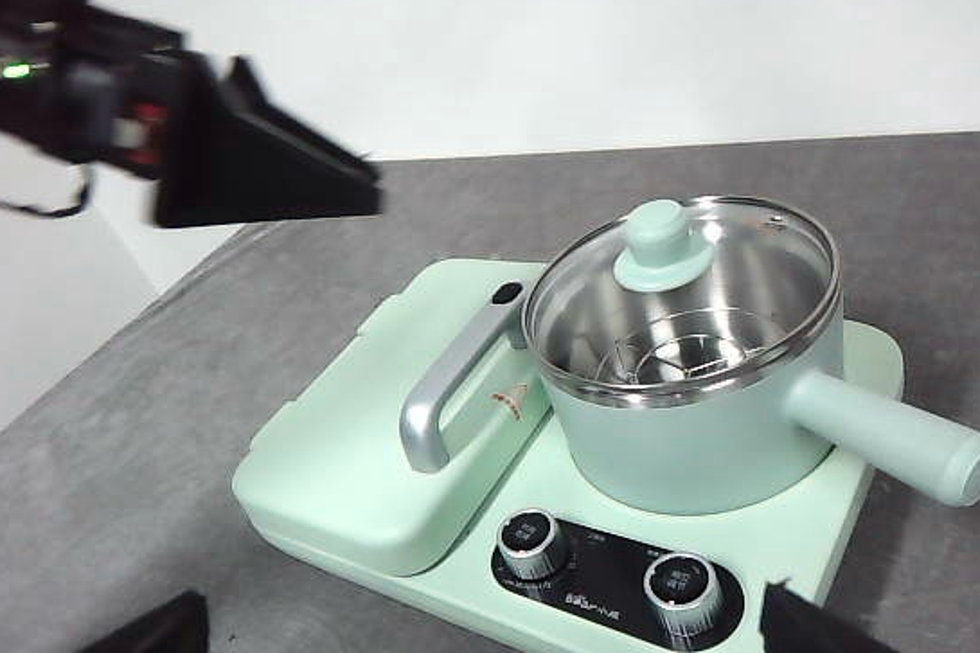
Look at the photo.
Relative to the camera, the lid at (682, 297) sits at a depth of 408 mm.
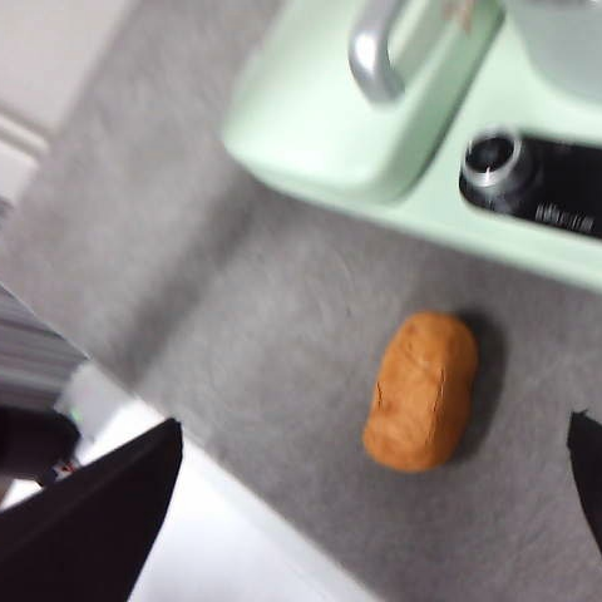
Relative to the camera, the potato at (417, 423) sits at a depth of 299 mm.
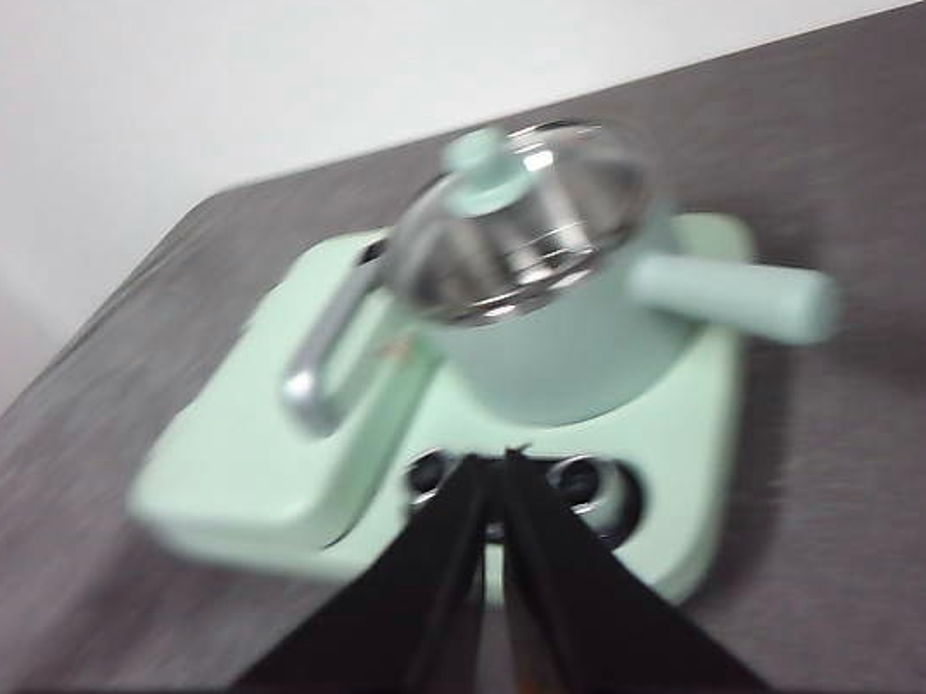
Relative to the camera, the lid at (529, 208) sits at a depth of 407 mm.
